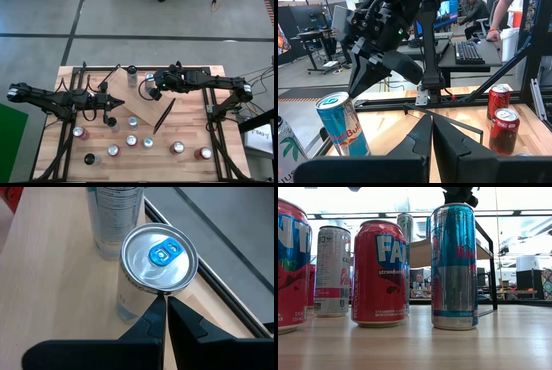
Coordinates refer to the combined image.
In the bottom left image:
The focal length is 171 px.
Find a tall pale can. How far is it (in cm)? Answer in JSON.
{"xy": [115, 214], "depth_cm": 16.4}
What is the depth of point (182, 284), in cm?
11.0
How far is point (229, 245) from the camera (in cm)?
163.9
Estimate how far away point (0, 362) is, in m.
0.177
